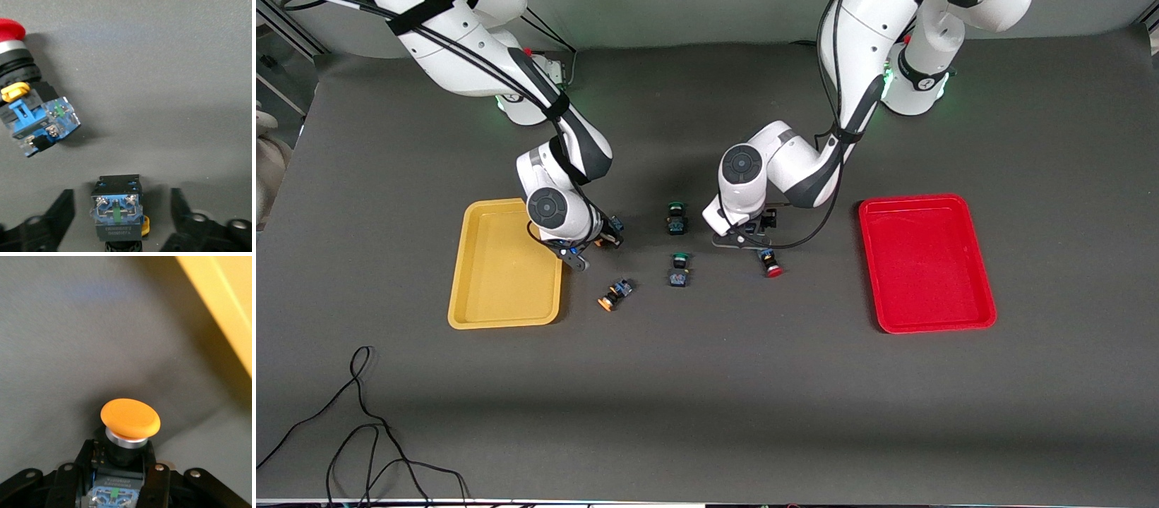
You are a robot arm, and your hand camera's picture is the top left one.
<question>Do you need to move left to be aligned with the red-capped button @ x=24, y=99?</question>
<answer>yep</answer>
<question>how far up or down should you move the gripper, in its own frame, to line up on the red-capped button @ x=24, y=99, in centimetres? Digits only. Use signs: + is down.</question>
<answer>-8.3</answer>
